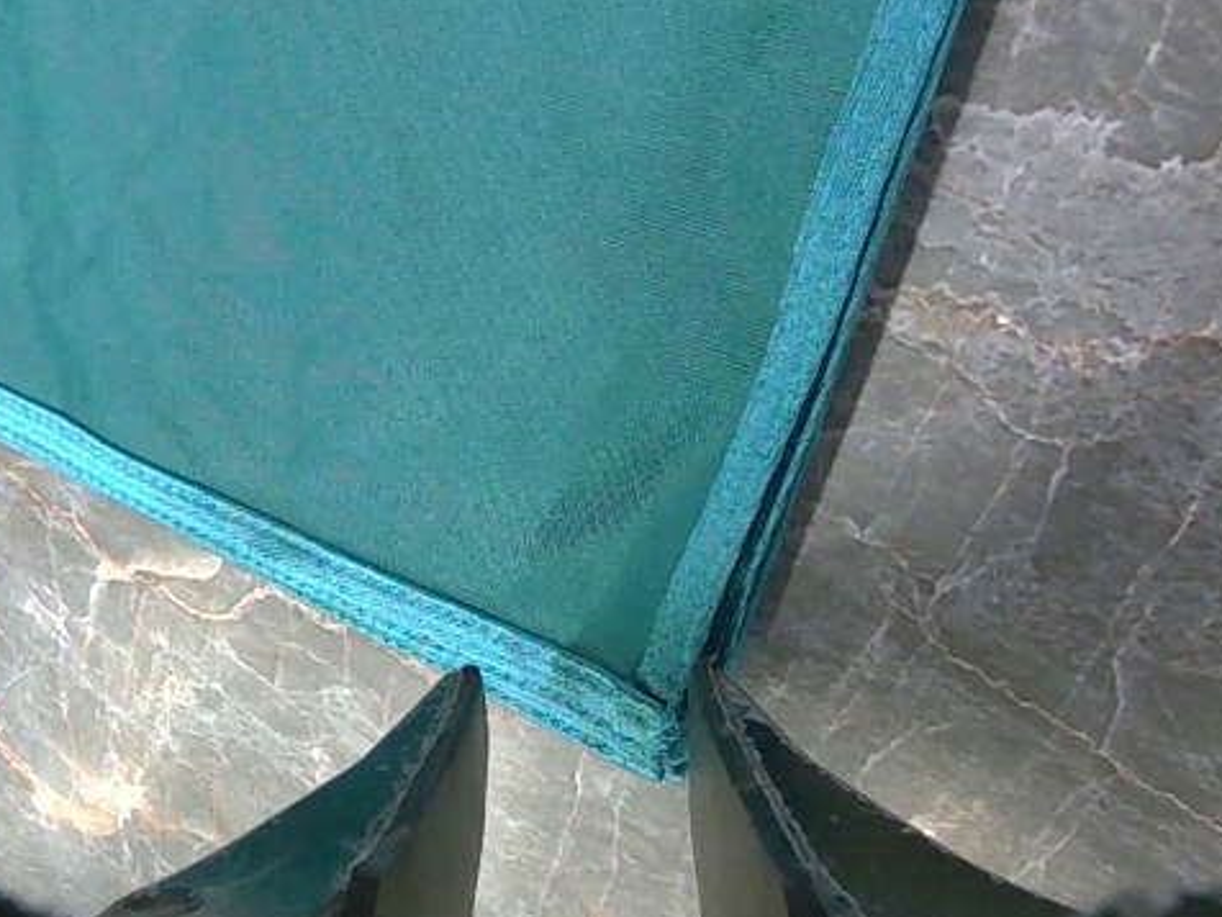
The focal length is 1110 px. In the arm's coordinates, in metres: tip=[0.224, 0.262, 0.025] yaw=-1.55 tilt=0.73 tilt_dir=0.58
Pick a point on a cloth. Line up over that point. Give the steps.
Cloth: pixel (365, 242)
Where the gripper would land: (631, 658)
Error right in the image ≈ -0.044 m
Error up in the image ≈ 0.059 m
Image right, in the arm's axes = (cos(yaw), sin(yaw)) = (cos(-1.55), sin(-1.55)) = (0.021, -1.000)
Image up, in the arm's axes = (-sin(yaw), cos(yaw)) = (1.000, 0.021)
Move = error right × image right + error up × image up = -0.044 × (0.021, -1.000) + 0.059 × (1.000, 0.021) = (0.058, 0.045) m
New position = tip + move = (0.224, 0.262) + (0.058, 0.045) = (0.282, 0.307) m
Distance to move = √(0.058² + 0.045²) = 0.073 m
Lined up before the move (within 0.02 m)? 0.073 ≥ 0.02, so no
